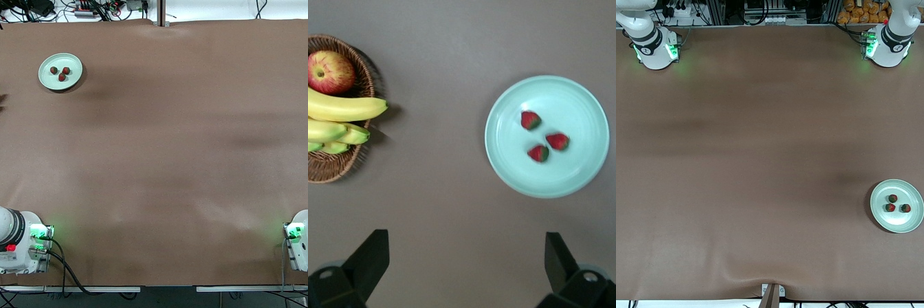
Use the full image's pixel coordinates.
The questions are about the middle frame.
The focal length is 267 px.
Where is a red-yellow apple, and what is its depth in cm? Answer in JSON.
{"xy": [329, 72], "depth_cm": 42.6}
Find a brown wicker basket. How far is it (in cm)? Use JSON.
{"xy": [321, 174], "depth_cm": 51.8}
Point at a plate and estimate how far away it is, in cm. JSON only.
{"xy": [578, 102], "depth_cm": 43.0}
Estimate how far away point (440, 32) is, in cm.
45.8
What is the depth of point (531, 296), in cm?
51.1
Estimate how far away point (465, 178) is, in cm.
49.5
